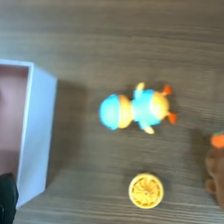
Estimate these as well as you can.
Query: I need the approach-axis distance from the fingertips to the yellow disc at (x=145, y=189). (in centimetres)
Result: 18.4
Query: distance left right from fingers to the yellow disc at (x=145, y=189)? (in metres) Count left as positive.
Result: -0.023
